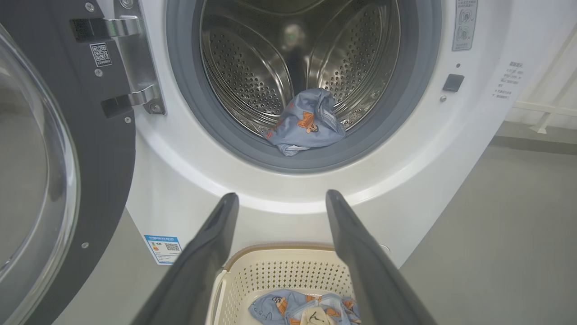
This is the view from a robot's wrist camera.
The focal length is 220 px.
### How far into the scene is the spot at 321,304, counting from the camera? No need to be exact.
438 mm

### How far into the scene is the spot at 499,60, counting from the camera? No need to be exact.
255 mm

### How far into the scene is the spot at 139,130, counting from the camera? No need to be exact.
299 mm

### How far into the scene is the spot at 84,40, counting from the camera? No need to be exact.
189 mm

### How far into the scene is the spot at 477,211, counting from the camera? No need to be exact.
739 mm

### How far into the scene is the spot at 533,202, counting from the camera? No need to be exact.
802 mm

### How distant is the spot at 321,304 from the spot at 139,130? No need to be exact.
444 mm

